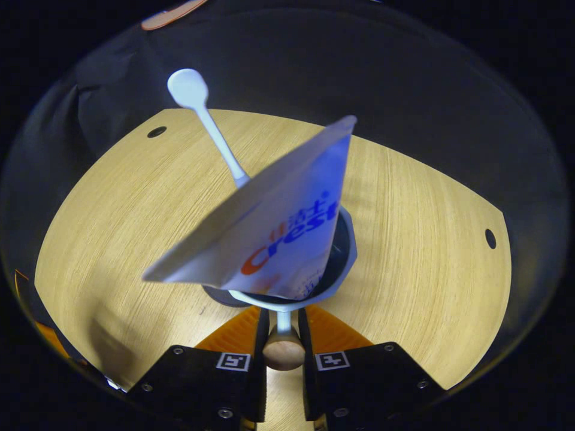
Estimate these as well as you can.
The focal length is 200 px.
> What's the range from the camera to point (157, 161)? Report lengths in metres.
0.287 meters
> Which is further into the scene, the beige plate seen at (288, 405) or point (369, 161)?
not found
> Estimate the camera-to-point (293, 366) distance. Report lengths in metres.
0.068 meters
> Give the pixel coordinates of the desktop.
(410, 251)
